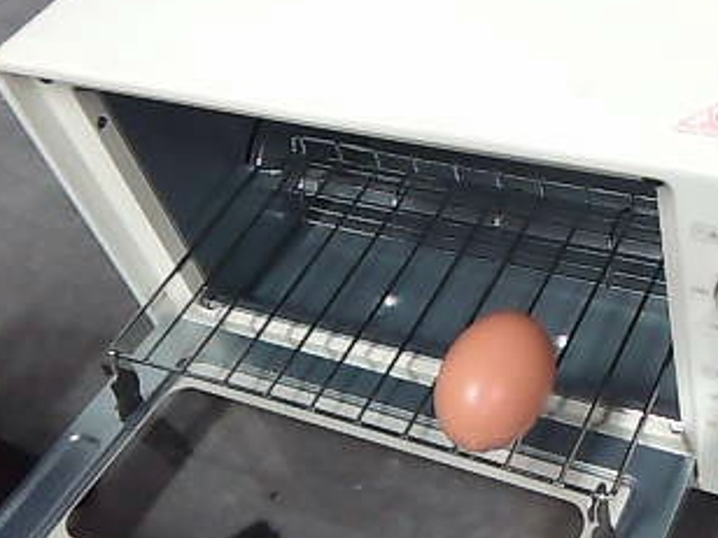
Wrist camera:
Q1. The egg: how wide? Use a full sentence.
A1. The egg has a width of 4.6 centimeters.

